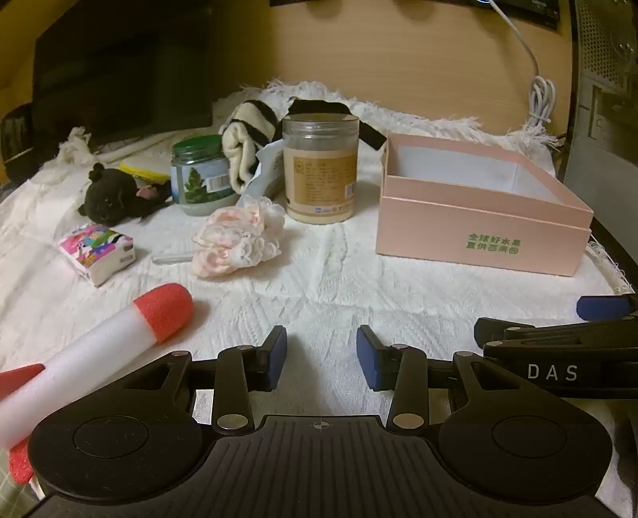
Prompt: Locate the green-lidded jar and estimate the distance from the camera (cm).
Response: column 199, row 175, 29.5cm

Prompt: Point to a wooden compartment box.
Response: Not in frame

Prompt: ok so the point at column 449, row 68 and the tissue pack, which one is further away from the camera in this shot
Response: The point at column 449, row 68

Prompt: Let me know the depth of the open pink box at column 479, row 231. Measure in cm.
Response: 21.7cm

Prompt: Camera distance of the point at column 245, row 280 in cm?
Response: 22.4cm

Prompt: From where this photo was taken, how far away is the dark monitor at column 120, row 71 in cm?
Response: 38.9cm

Prompt: How do the point at column 177, row 231 and the point at column 564, row 219 compare, which is closer to the camera?
Response: The point at column 564, row 219

